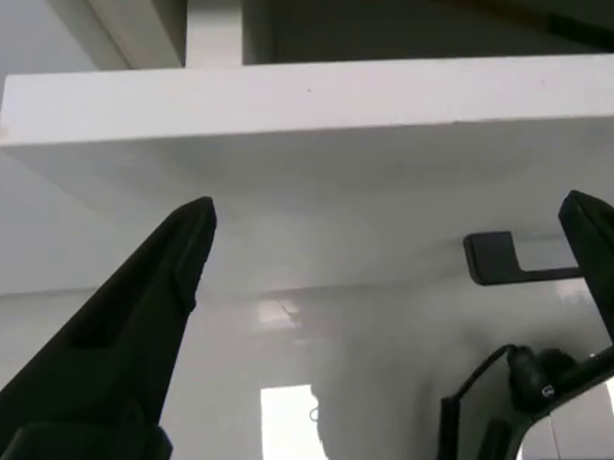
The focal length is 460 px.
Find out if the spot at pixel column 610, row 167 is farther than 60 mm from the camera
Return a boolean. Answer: true
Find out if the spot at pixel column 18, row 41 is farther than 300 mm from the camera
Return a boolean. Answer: false
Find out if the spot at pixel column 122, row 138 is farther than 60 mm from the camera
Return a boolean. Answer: true
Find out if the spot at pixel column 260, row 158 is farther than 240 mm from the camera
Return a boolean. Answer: false
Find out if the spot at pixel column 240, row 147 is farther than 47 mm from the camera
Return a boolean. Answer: true
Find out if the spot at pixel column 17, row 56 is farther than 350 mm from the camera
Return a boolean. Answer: false
